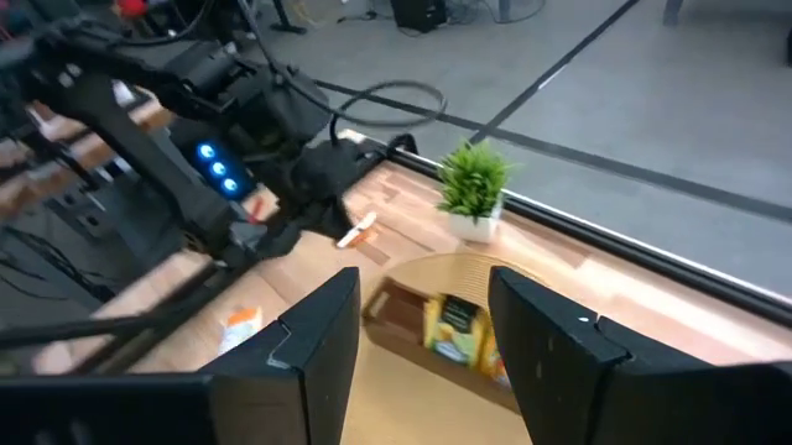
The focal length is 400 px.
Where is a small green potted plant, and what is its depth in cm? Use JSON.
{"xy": [474, 168], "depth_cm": 55.9}
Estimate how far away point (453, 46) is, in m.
3.177
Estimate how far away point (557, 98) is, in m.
2.338
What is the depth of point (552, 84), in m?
2.442
